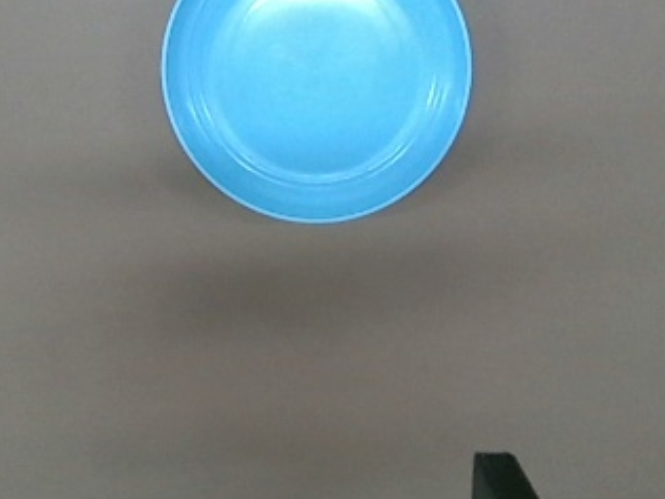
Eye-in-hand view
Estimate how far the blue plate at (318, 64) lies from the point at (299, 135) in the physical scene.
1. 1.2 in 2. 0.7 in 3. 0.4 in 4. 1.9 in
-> 4
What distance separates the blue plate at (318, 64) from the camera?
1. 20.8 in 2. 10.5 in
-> 1
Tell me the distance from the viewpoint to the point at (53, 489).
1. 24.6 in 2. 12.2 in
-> 1
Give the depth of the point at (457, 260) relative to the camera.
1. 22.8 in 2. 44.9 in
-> 1
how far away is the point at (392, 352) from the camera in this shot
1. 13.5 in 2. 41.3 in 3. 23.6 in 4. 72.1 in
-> 3
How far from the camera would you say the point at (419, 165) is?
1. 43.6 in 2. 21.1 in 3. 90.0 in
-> 2
